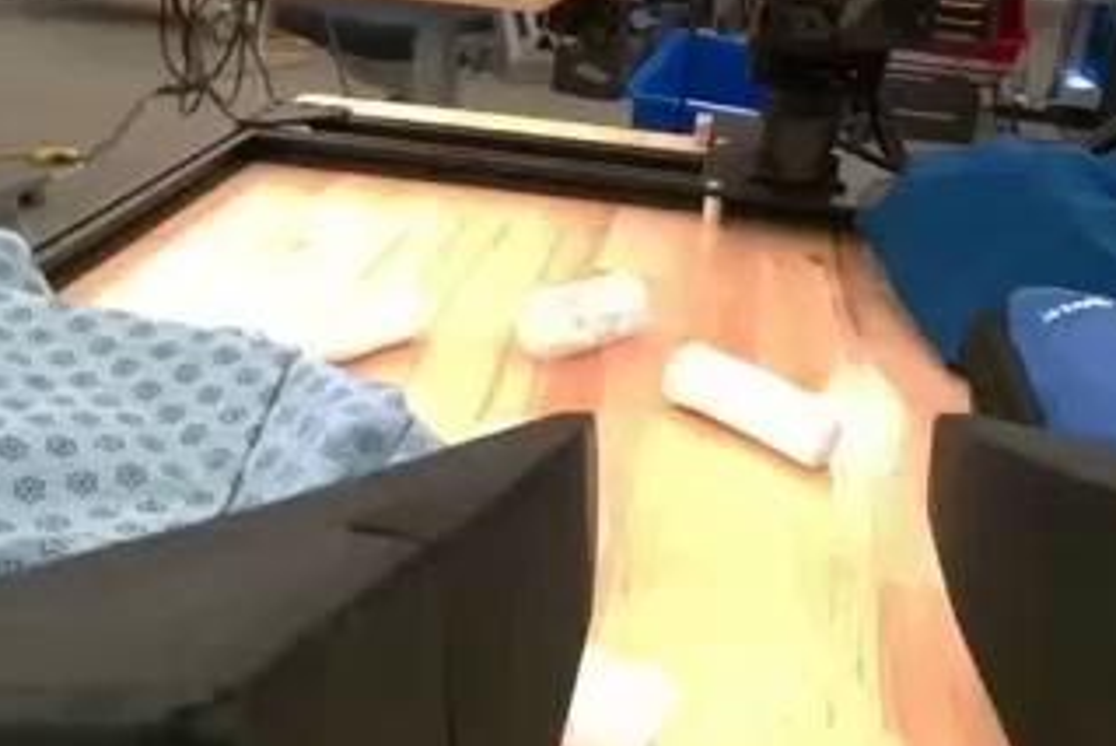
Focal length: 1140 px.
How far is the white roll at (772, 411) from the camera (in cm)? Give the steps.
Actual span ≈ 8.2 cm
Opposite edges: (668, 362), (835, 441)
Apparent span = √((835 − 668)² + (441 − 362)²) = 185 px
Depth = focal length × actual span / apparent span = 1140 × 8.2 / 185 = 50.5 cm
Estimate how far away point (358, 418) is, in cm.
37.8
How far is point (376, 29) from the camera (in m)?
2.427
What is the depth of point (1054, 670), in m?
0.087
